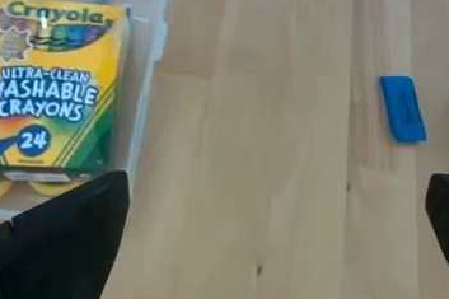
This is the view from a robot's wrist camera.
Report the longest visible dimension of the eraser at (x=406, y=124). No need to be exact. 0.05 m
